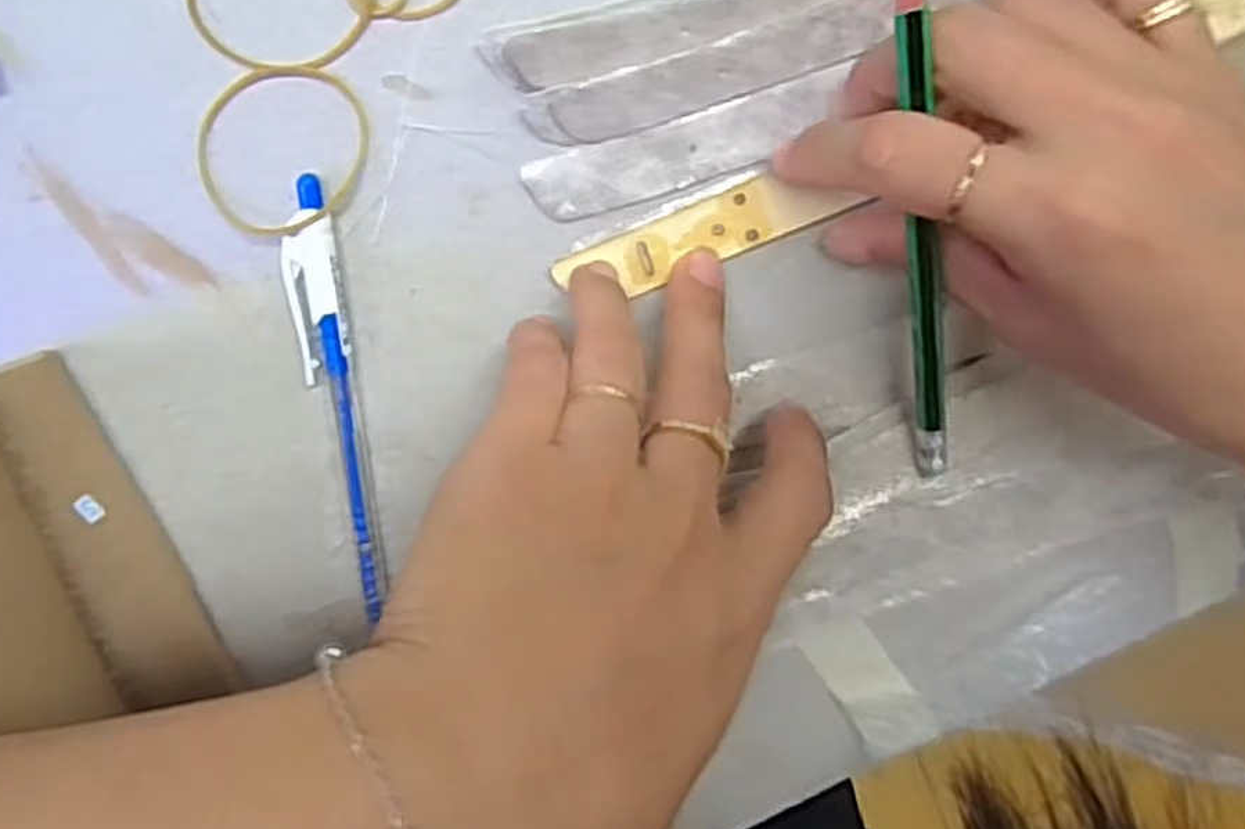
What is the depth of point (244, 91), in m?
0.273
